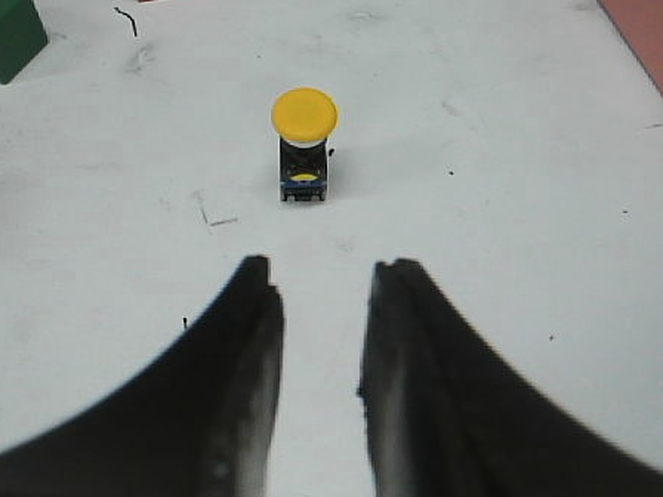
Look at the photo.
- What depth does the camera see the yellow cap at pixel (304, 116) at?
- 406 mm
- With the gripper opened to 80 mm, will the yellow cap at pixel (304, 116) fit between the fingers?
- yes
